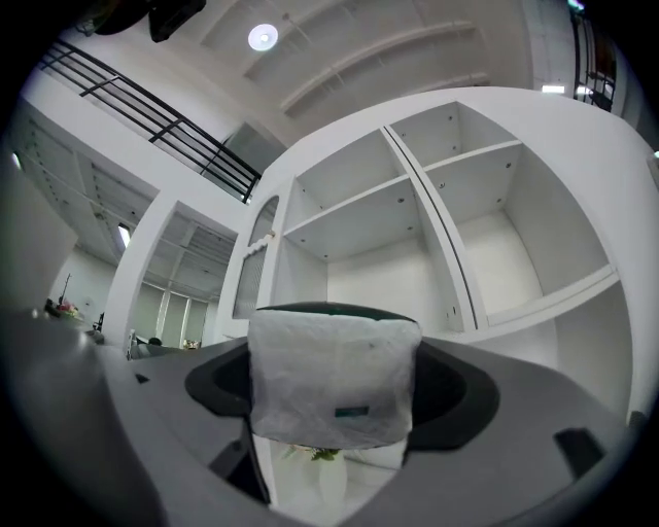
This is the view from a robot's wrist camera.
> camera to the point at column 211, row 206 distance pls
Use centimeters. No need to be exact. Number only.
143
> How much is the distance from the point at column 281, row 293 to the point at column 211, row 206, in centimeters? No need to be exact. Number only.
175
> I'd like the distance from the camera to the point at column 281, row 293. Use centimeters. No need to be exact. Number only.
41
